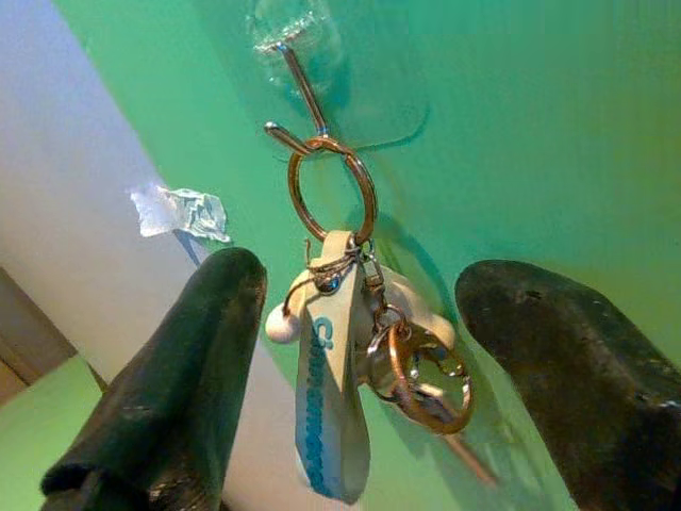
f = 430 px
What's the depth to the hook at pixel (304,91) in mm? Format: JSON
Answer:
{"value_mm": 100}
Depth estimate for the surface at (381,266), please. In mm, please. Format: JSON
Answer:
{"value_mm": 117}
how far between the surface at (381,266) and the hook at pixel (304,91)
In mm, please. Format: JSON
Answer:
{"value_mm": 49}
Estimate the camera's range to the keys at pixel (356,367). In mm, please. Format: JSON
Answer:
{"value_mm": 108}
Quick one: the surface at (552,335) or the surface at (450,232), which is farther out from the camera? Format: JSON
Answer:
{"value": "surface at (450,232)"}
Along the viewing direction, how far away is the surface at (504,33) in mm? Format: JSON
Answer:
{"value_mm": 70}
Please report the distance between the lens and the surface at (564,338). In mm, please. Format: JSON
Answer:
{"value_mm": 70}
Give me the range from the camera to the surface at (610,355). In mm, please. Format: JSON
Answer:
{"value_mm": 63}
